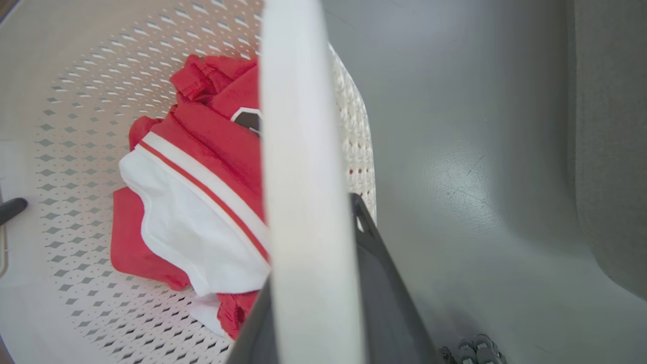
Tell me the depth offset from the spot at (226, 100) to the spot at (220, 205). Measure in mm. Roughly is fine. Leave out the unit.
-23
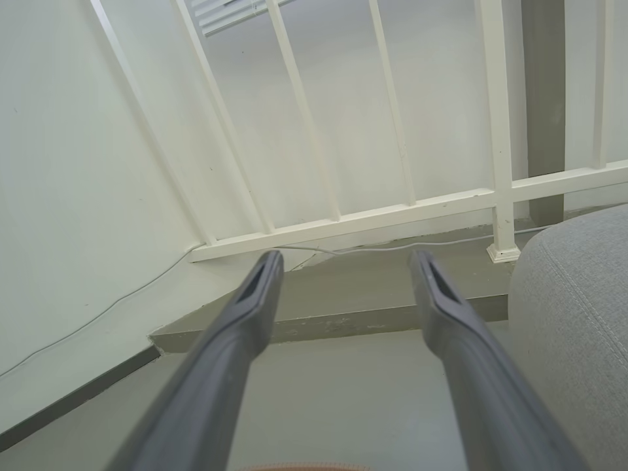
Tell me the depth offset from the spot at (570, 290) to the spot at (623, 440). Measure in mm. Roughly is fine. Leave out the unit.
-104
